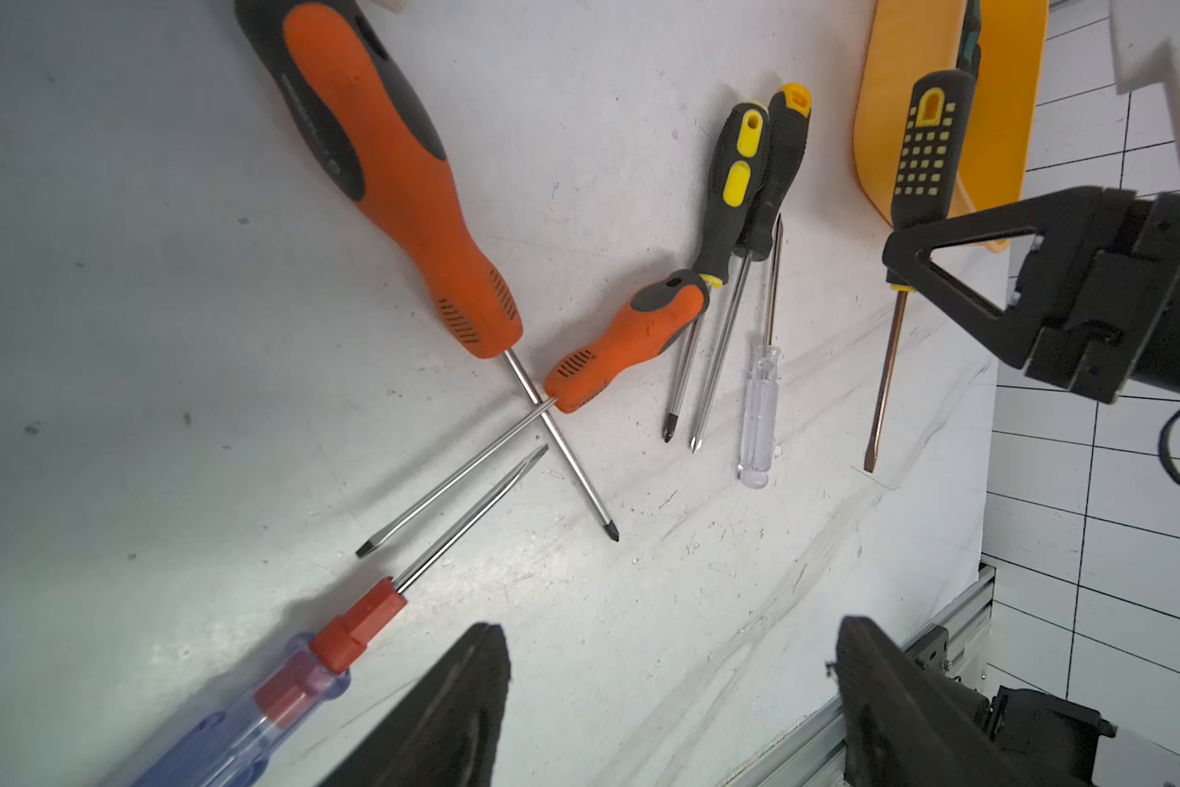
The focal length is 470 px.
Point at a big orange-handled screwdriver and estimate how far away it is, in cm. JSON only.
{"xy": [361, 118], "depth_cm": 11.3}
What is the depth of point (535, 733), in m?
0.193
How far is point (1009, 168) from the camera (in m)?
0.378
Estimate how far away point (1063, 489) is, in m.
0.593
